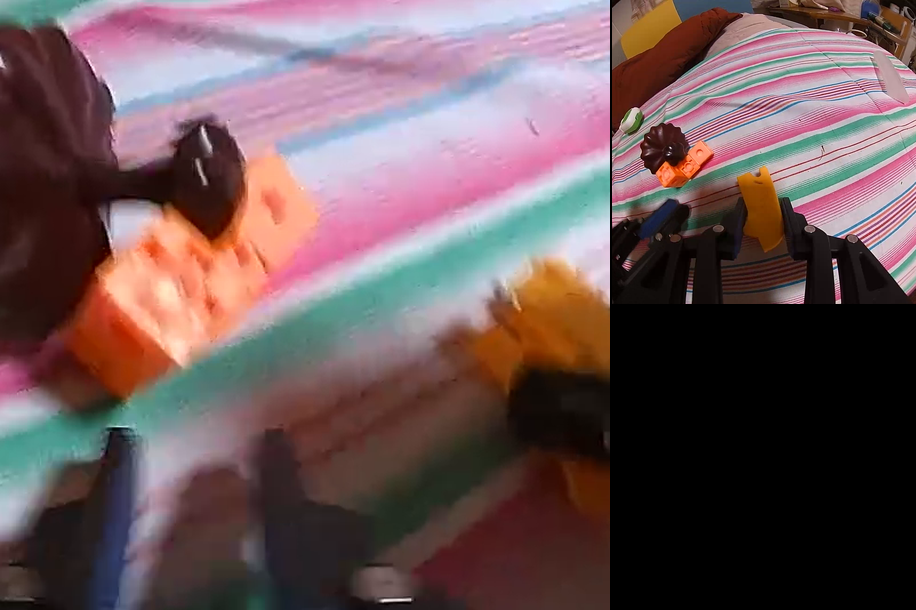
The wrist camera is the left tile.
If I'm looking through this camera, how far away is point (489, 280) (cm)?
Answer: 18.2
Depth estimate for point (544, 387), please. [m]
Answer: 0.142
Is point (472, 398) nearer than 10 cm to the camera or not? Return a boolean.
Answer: False
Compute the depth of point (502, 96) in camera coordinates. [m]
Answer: 0.226
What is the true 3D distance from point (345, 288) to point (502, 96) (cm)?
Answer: 10.5
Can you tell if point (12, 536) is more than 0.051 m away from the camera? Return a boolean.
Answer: True
